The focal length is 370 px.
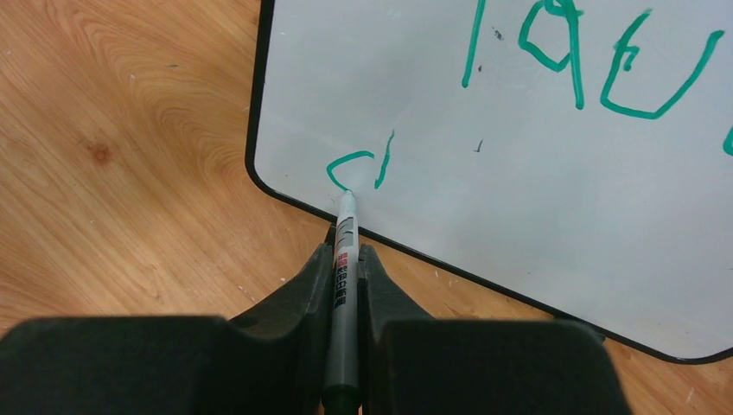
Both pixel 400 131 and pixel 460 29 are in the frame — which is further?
pixel 400 131

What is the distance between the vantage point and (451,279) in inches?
9.65

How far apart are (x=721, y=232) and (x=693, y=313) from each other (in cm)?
6.5

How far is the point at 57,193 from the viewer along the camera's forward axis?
0.228 metres

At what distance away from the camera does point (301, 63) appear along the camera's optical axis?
165 mm

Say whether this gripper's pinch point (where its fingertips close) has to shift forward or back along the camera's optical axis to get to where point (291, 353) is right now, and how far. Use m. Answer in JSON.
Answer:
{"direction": "back", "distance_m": 0.104}

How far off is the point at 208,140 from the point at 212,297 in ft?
0.337

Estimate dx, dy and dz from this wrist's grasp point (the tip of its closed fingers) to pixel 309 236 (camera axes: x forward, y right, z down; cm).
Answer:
(9.2, -2.9, 0.1)

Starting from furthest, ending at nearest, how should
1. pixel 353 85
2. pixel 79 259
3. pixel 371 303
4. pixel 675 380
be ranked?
1. pixel 675 380
2. pixel 79 259
3. pixel 353 85
4. pixel 371 303

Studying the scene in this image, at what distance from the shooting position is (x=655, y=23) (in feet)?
0.409

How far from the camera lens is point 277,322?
73 millimetres

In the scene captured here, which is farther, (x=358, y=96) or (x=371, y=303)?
(x=358, y=96)

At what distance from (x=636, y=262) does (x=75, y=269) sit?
31.9 centimetres

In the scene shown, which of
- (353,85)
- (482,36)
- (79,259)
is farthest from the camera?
(79,259)

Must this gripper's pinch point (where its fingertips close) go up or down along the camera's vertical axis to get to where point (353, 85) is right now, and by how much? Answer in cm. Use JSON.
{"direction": "up", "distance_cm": 7.3}

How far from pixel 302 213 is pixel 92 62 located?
17.7 centimetres

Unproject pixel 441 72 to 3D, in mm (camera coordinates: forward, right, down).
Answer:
(153, 32, -55)

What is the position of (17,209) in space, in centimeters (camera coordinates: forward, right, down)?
(22.3, -21.0, 0.3)

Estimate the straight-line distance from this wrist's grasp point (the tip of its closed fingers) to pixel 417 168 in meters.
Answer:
0.064

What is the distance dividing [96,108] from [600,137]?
0.959 ft

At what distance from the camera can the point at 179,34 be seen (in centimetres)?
26.1

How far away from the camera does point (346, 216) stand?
0.171 metres

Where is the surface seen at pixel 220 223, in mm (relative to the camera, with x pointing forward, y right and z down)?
(236, -91, 12)

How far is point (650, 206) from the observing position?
0.172 m

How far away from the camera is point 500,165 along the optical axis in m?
0.176

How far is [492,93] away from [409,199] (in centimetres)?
7.1

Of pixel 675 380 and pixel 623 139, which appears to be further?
pixel 675 380
